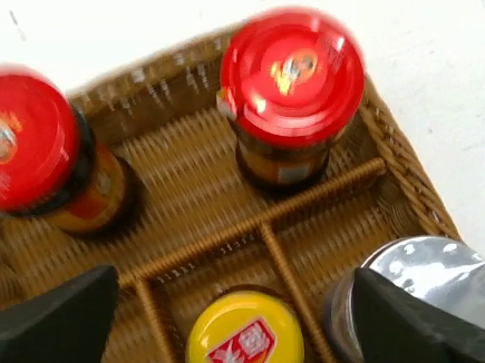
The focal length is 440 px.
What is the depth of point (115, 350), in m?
0.31
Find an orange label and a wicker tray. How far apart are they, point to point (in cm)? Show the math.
Orange label: at (96, 206), depth ≈ 25.3 cm
Wicker tray: at (252, 237), depth ≈ 29.5 cm
Difference across the image ≈ 9.3 cm
Depth difference = 29.5 - 25.3 = 4.2 cm
Total distance = √(difference across the image² + depth difference²) = √(9.3² + 4.2²) = 10.2 cm
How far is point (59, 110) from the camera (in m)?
0.20
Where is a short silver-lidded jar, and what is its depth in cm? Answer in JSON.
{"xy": [440, 271], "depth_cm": 16.3}
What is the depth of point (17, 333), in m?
0.09
